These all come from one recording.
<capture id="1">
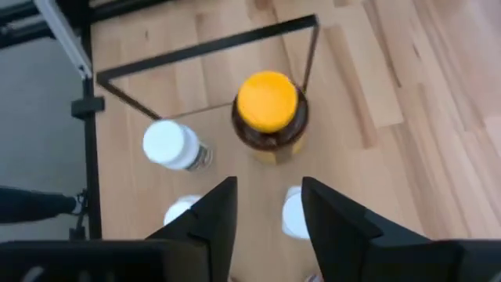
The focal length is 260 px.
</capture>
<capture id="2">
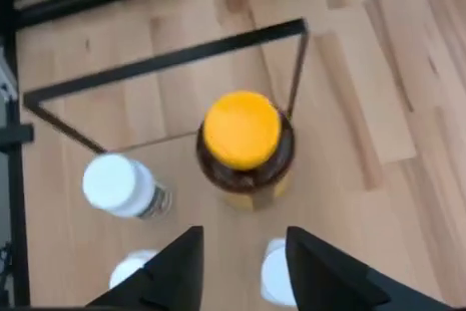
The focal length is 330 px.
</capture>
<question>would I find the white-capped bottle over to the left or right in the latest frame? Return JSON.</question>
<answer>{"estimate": "left"}</answer>
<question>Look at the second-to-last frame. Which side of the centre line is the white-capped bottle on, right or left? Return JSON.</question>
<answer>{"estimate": "left"}</answer>
